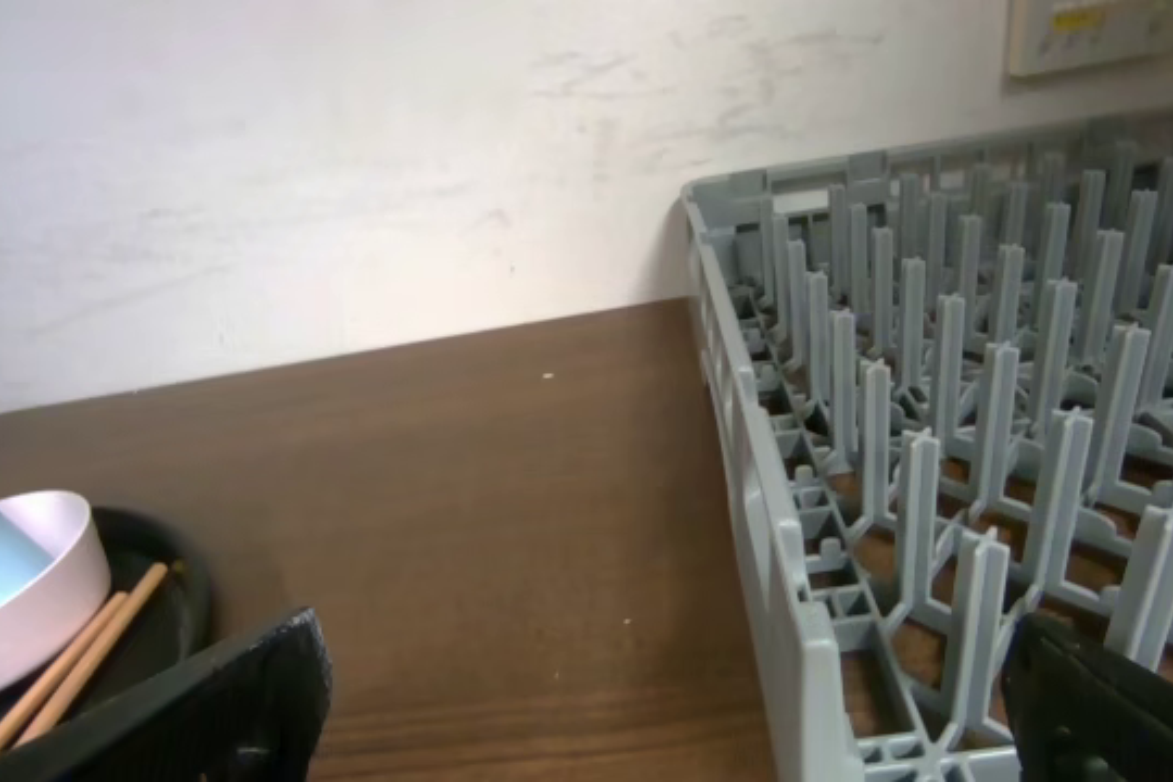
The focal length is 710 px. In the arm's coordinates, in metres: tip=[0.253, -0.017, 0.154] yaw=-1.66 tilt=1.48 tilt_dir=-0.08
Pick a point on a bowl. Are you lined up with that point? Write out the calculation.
Bowl: at (18, 637)
Where the gripper would land, going straight down: below the image
Error right in the image ≈ -0.312 m
Error up in the image ≈ 0.150 m
Image right, in the arm's axes = (cos(yaw), sin(yaw)) = (cos(-1.66), sin(-1.66)) = (-0.089, -0.996)
Image up, in the arm's axes = (-sin(yaw), cos(yaw)) = (0.996, -0.089)
Move = error right * image right + error up * image up = -0.312 * (-0.089, -0.996) + 0.150 * (0.996, -0.089) = (0.177, 0.297) m
Goal = tip + move = (0.253, -0.017) + (0.177, 0.297) = (0.430, 0.280) m
Length of the move = sqrt(0.177^2 + 0.297^2) = 0.346 m
Lined up (within 0.02 m)? 0.346 >= 0.02, so no
